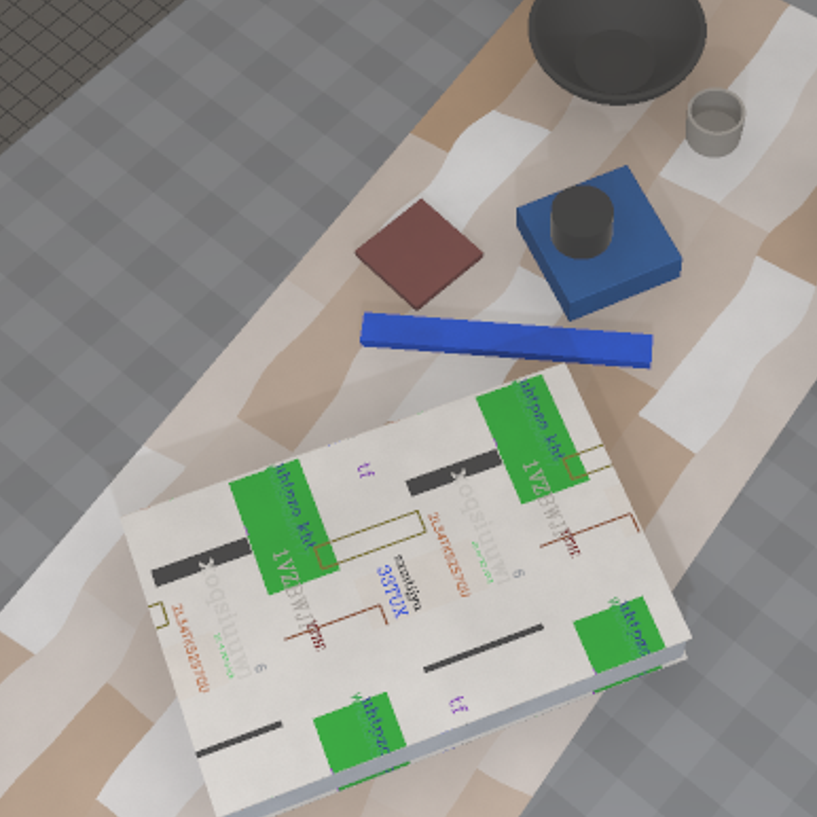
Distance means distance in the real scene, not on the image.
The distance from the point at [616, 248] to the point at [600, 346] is 5 centimeters.
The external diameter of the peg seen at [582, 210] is 3 centimeters.
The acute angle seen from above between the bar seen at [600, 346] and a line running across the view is 7°.
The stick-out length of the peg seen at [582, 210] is 2 centimeters.
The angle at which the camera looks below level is 62°.
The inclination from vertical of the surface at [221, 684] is 90°.
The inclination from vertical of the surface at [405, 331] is 89°.
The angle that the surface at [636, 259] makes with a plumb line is 90°.
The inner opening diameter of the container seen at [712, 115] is 3 centimeters.
